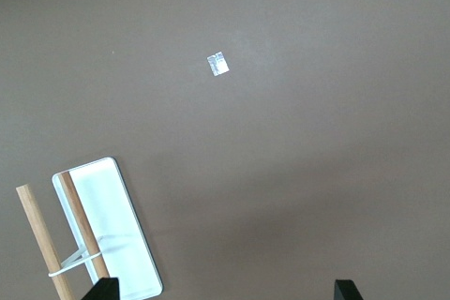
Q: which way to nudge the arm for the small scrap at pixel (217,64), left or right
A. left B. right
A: A. left
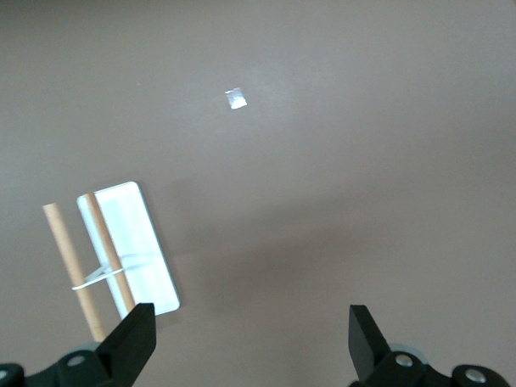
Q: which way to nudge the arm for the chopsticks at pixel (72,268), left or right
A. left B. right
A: A. left
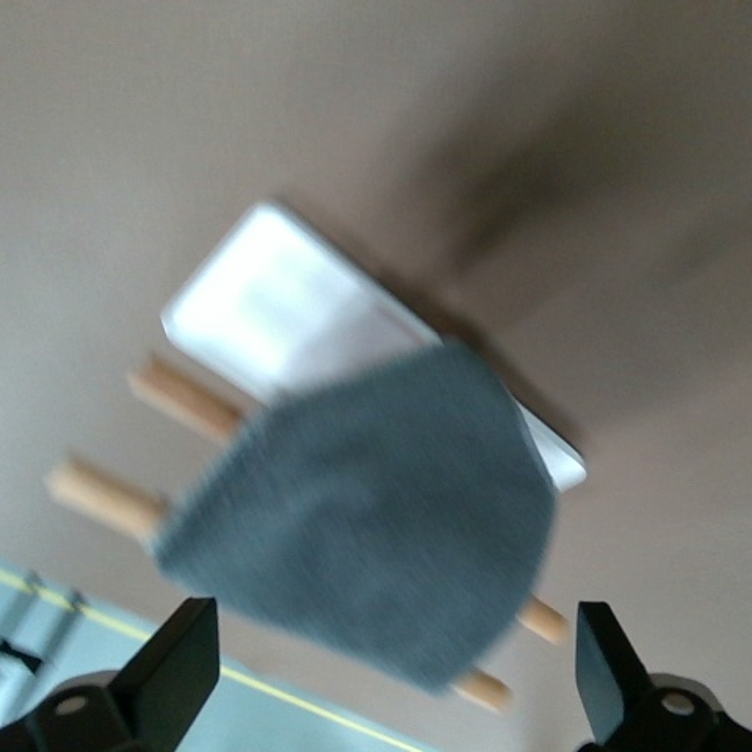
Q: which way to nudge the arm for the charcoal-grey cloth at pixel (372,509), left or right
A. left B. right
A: A. left
